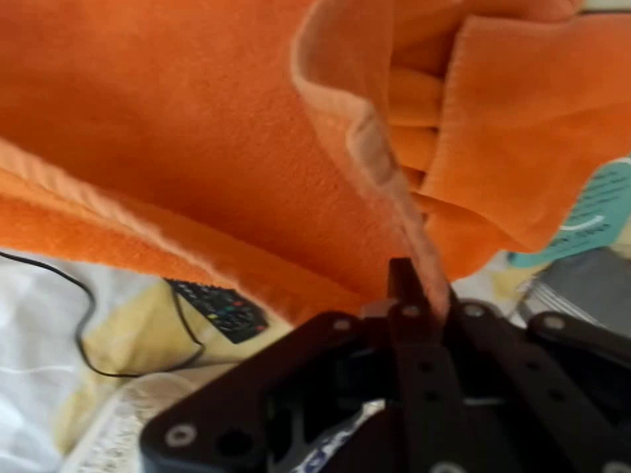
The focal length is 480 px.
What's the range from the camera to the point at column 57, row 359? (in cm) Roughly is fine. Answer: around 52 cm
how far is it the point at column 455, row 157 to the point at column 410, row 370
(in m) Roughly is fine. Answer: around 0.35 m
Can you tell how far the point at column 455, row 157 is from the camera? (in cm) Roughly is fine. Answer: around 42 cm
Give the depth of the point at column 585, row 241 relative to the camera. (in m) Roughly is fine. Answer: around 0.67 m
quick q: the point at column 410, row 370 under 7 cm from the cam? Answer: no
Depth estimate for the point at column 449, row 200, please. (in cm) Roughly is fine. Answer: around 46 cm
